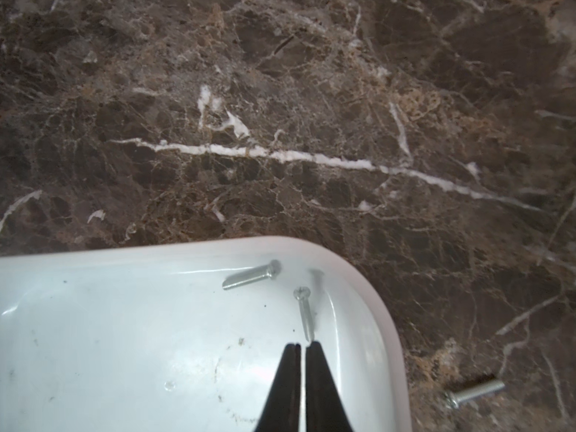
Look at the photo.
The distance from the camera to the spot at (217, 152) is 16.6 cm.
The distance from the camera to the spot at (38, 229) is 17.2 cm.
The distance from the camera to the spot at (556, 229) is 14.6 cm.
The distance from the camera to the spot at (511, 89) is 15.3 cm.
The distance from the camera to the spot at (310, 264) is 15.5 cm.
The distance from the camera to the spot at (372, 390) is 14.9 cm.
